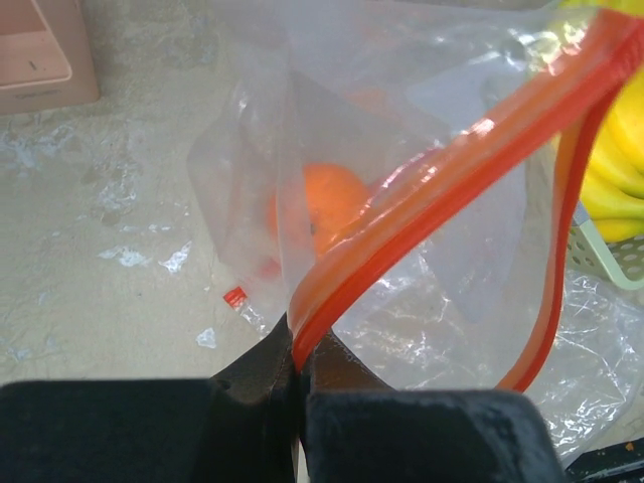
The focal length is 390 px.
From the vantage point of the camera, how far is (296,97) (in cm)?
32.9

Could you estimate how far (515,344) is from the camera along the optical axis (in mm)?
352

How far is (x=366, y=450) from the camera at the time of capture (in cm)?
3.0

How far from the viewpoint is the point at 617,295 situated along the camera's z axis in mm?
365

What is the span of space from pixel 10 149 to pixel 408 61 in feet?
1.081

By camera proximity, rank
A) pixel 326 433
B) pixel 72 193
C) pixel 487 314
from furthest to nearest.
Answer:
pixel 487 314 > pixel 72 193 > pixel 326 433

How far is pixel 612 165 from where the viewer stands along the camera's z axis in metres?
0.286

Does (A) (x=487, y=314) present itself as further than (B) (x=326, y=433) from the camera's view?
Yes

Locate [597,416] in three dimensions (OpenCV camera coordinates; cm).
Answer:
(25.5, 16.1, 36.4)

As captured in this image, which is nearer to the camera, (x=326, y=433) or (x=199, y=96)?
(x=326, y=433)

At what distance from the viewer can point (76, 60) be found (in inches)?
11.20

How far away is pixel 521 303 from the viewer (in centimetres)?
34.7

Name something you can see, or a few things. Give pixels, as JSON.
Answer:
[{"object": "zipper strip", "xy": [423, 192]}, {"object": "orange", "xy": [322, 206]}]

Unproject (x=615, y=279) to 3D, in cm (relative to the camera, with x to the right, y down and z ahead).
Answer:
(20.9, 2.5, 28.1)

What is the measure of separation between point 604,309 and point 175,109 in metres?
0.426

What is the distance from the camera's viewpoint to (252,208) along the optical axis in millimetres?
323

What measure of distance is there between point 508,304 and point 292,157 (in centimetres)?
22.9

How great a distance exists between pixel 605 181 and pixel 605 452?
263mm
